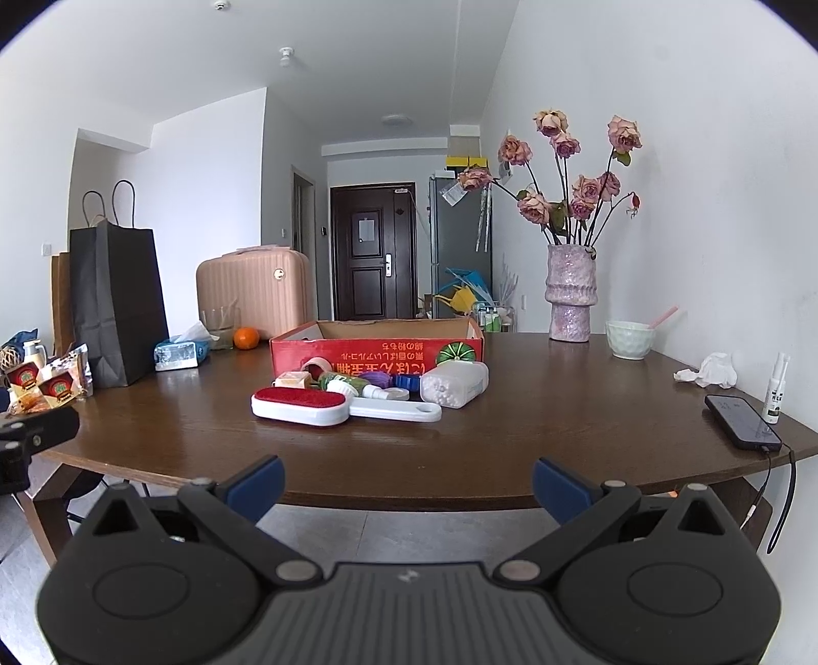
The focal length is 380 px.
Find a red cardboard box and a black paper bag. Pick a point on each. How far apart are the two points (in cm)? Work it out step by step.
Red cardboard box: pixel (393, 345), depth ≈ 55.9 cm
Black paper bag: pixel (117, 303), depth ≈ 56.1 cm
Difference in the image plane ≈ 54.3 cm
Depth difference = 56.1 − 55.9 = 0.2 cm
Distance = √(difference in the image plane² + depth difference²) = √(54.3² + 0.2²) = 54.3 cm
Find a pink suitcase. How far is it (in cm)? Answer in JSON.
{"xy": [268, 278], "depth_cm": 89.9}
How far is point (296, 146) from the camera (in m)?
3.51
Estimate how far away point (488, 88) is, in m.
2.63
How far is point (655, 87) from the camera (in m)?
0.57
